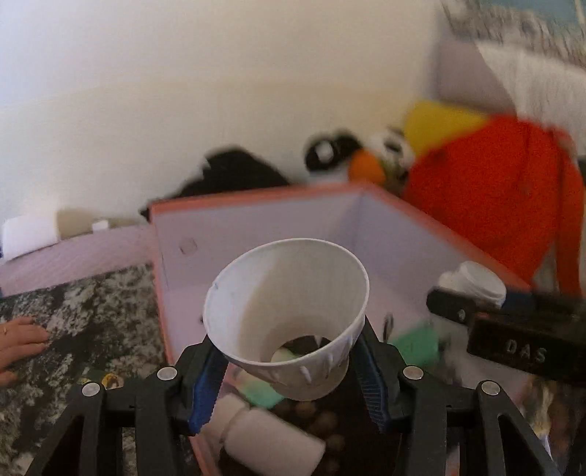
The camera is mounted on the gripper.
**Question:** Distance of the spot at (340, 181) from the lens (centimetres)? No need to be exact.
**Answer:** ~52 centimeters

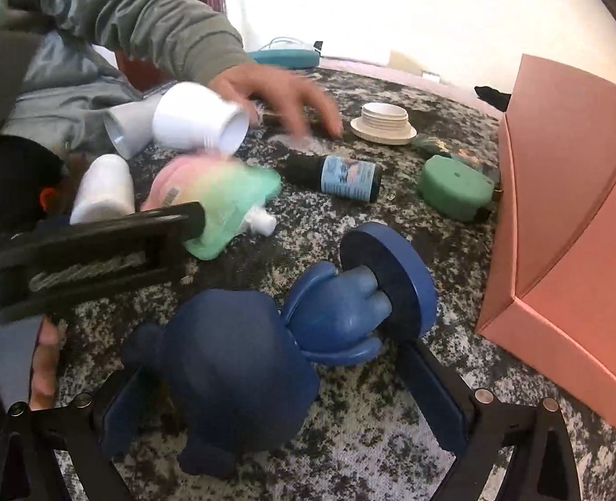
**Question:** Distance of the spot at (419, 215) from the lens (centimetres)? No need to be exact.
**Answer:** ~17 centimeters

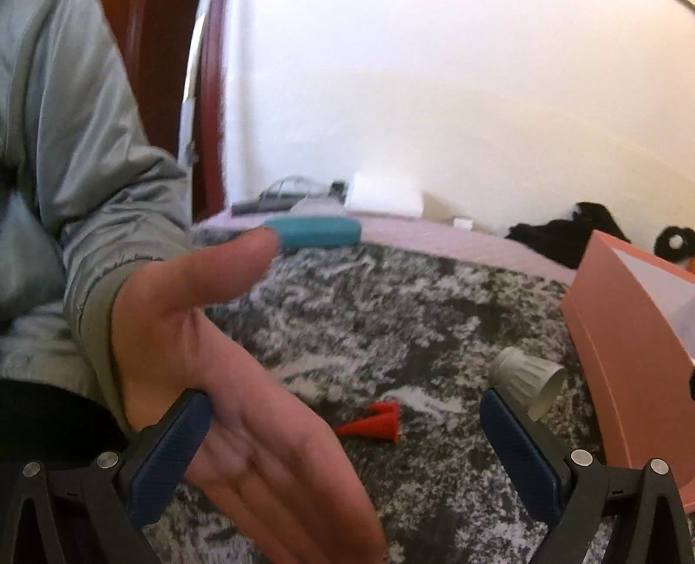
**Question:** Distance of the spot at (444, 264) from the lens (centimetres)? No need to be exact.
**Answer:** ~41 centimeters

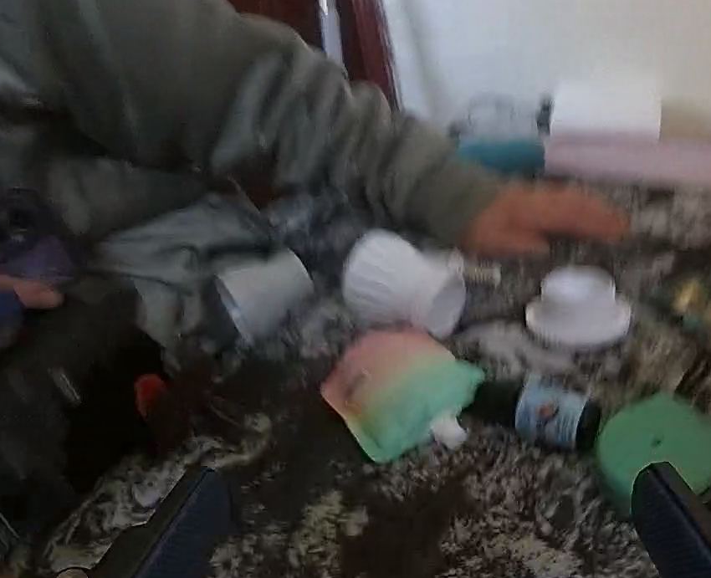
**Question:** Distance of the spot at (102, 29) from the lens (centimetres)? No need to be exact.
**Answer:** ~29 centimeters

